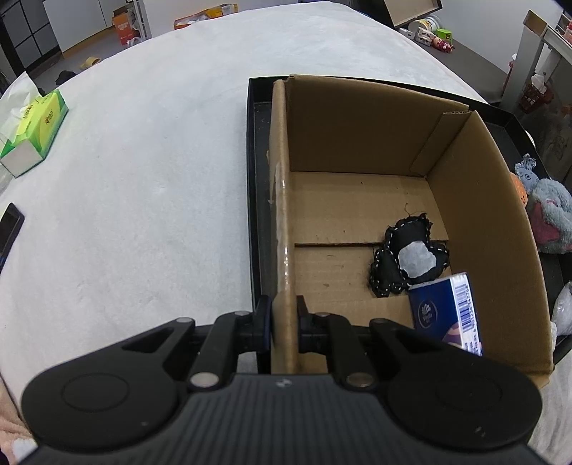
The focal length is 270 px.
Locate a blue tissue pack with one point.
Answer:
[447, 314]

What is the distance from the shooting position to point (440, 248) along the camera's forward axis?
181mm

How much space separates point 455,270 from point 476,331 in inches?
2.97

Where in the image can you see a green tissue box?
(34, 130)

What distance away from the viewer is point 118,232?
214 millimetres

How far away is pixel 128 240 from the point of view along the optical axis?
210 millimetres

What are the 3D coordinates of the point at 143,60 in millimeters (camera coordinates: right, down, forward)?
(-262, -332, 364)

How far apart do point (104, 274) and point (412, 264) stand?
0.25 metres

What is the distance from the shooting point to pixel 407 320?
0.570 feet

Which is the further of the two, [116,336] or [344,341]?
[116,336]

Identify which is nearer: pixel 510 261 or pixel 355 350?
pixel 355 350

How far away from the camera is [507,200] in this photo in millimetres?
127

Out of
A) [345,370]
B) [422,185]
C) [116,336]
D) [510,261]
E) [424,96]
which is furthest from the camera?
[422,185]

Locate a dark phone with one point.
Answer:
(9,229)

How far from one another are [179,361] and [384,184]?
0.21m

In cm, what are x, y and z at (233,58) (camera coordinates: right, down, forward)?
(-7.8, -28.5, 34.9)

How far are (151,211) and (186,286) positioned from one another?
8.2 cm

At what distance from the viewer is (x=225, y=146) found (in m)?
0.26

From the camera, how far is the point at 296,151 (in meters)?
0.20

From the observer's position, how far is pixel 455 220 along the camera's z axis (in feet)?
0.62

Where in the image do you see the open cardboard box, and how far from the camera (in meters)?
(357, 200), 0.213 meters
